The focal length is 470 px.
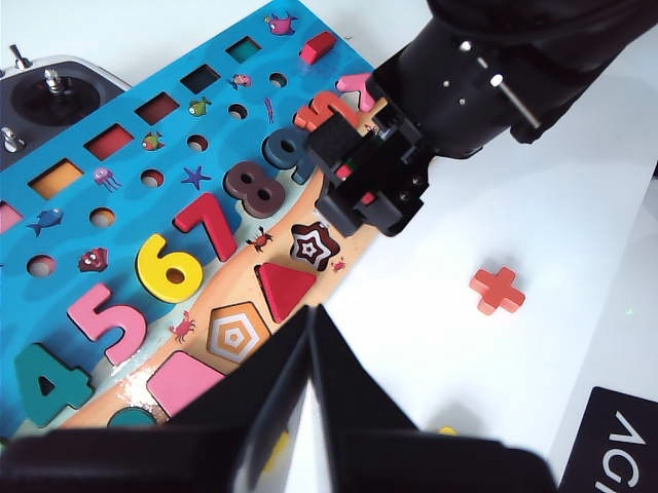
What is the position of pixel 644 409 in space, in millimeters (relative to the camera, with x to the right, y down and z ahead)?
(232, 123, 354)

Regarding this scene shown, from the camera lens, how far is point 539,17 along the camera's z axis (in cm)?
13.8

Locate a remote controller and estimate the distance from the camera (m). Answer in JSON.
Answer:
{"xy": [50, 97], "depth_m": 0.315}

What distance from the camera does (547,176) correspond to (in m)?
0.405

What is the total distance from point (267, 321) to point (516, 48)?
0.677 ft

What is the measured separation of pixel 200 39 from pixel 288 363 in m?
0.435

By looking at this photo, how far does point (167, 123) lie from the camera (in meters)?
0.317

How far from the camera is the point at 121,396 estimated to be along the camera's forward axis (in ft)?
0.826

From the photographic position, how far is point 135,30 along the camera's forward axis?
44.3cm

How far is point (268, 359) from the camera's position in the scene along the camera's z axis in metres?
0.087

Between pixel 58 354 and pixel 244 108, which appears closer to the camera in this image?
pixel 58 354

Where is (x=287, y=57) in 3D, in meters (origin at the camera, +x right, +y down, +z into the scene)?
(-0.040, -0.153, 0.376)

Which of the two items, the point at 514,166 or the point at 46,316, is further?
the point at 514,166

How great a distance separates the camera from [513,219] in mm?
377

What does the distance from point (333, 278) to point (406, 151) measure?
0.132 meters

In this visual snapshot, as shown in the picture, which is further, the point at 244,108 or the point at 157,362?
the point at 244,108

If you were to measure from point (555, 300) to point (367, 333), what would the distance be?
151 mm

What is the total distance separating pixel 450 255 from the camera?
1.152 ft
